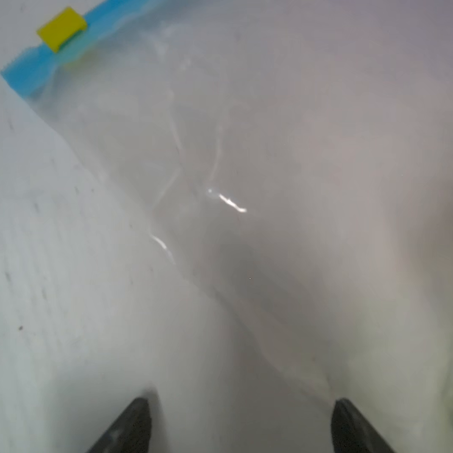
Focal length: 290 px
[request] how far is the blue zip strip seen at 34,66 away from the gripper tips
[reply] My estimate: 13 cm.
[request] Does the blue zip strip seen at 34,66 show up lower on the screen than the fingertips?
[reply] No.
